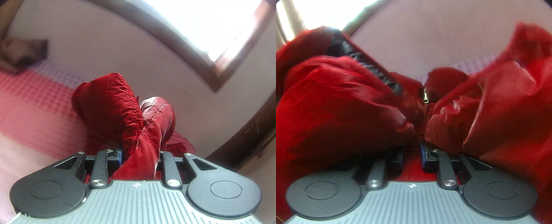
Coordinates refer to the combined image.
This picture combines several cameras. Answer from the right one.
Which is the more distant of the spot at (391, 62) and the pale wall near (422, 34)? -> The spot at (391, 62).
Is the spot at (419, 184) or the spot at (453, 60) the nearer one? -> The spot at (419, 184).
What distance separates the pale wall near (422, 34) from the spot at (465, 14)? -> About 157 mm.
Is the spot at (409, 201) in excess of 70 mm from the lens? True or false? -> False.
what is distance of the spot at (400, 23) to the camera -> About 352 mm.
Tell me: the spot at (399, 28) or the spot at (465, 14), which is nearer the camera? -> The spot at (465, 14).
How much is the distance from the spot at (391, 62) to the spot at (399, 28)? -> About 150 mm.
